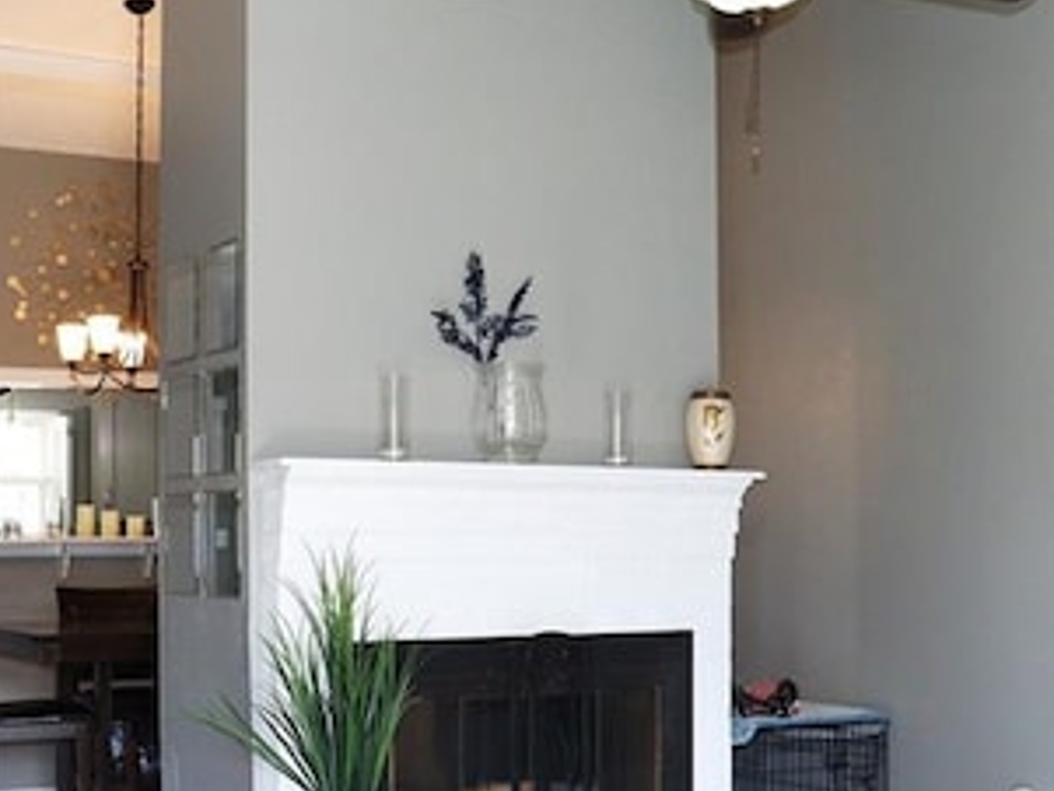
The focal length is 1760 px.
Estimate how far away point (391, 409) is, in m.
4.816
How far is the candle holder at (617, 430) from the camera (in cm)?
524.6
